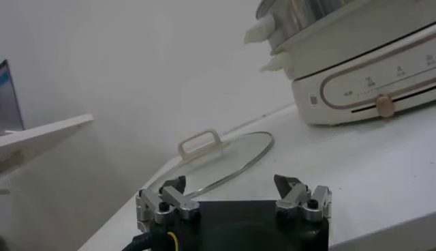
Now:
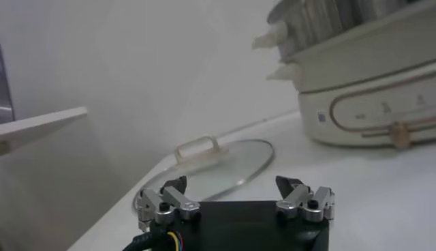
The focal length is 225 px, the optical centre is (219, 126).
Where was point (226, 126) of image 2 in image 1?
[227, 124]
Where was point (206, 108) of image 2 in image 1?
[206, 108]
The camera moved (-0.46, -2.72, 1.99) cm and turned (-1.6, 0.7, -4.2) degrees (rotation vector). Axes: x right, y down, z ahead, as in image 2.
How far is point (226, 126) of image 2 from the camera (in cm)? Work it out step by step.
Match in image 1: (227, 124)
Lens distortion: small
Without the rotation = (227, 124) rotated by (1.6, -0.7, 4.2) degrees = (225, 118)
Parallax in y = 118 − 126 = -8 px, too small to triangulate
Depth ≈ 76.6 cm
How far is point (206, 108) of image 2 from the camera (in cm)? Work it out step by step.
Match in image 1: (206, 108)
Lens distortion: small
Without the rotation = (206, 108) rotated by (1.6, -0.7, 4.2) degrees = (205, 101)
Parallax in y = 101 − 108 = -7 px, too small to triangulate
Depth ≈ 76.0 cm
